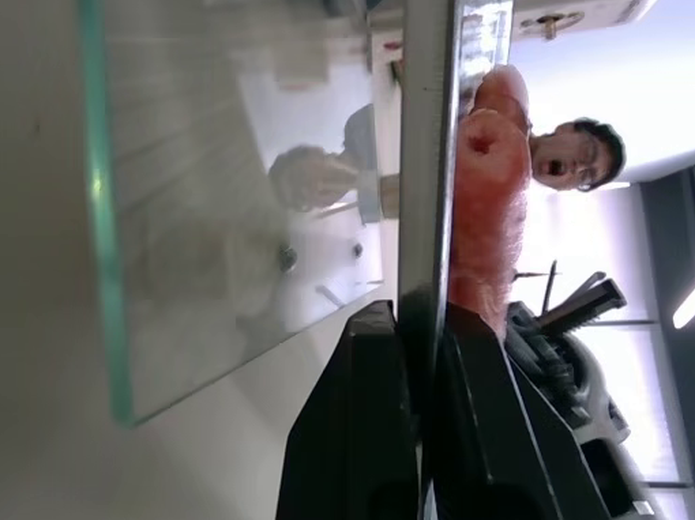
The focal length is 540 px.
depth reading for the surface at column 432, row 210:
0.070 meters.
depth reading for the surface at column 195, row 138:
0.149 meters.
depth reading for the surface at column 429, row 29:
0.065 meters.
